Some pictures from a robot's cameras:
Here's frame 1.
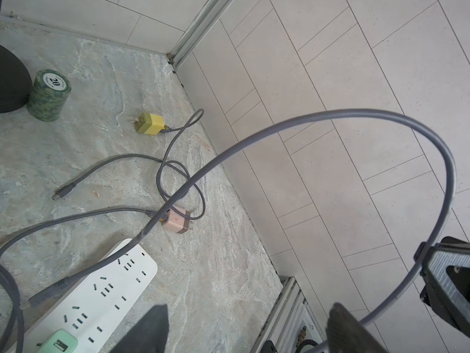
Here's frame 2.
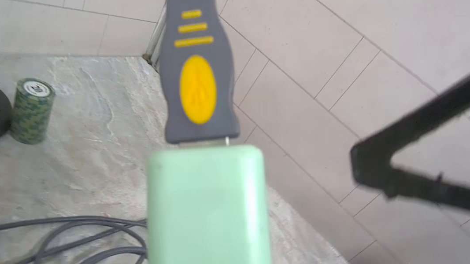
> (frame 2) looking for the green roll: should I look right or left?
left
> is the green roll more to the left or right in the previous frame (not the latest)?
left
